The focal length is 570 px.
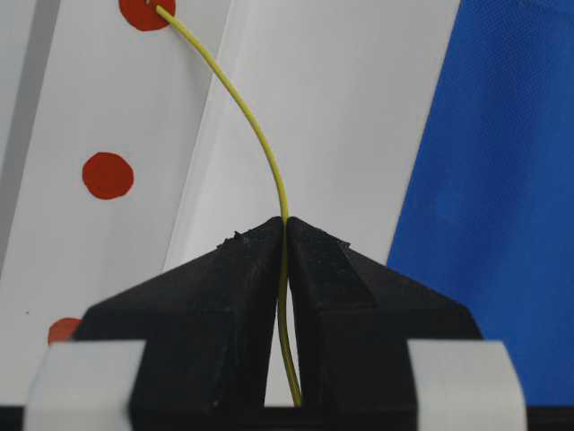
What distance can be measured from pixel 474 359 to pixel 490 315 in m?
0.195

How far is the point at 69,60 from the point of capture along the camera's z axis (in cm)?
19.0

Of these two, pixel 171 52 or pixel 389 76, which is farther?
pixel 389 76

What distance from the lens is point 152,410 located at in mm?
62

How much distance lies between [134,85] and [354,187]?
9.2cm

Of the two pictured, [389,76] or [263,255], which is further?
[389,76]

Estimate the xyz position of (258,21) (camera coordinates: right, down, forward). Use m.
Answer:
(-0.007, -0.069, 0.205)

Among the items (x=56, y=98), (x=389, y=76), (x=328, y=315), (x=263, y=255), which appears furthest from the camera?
(x=389, y=76)

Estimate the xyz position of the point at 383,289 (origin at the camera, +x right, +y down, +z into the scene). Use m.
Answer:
(0.017, 0.012, 0.090)

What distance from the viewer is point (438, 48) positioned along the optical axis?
0.716ft

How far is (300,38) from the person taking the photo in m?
0.210

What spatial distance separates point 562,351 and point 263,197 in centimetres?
15.1

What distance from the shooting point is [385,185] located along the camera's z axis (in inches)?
9.00

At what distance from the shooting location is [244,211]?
22.4cm

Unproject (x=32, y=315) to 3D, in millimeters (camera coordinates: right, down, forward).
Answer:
(-87, 37, 203)

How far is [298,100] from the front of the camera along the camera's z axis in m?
0.215

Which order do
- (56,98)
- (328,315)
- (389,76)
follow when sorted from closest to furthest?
(328,315) → (56,98) → (389,76)

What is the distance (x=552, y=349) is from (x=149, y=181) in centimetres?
18.9

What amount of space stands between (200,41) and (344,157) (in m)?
0.070

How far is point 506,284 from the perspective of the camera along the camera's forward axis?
24.7 cm

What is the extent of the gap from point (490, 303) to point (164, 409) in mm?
214

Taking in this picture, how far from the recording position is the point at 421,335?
73 millimetres

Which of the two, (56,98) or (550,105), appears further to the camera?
(550,105)
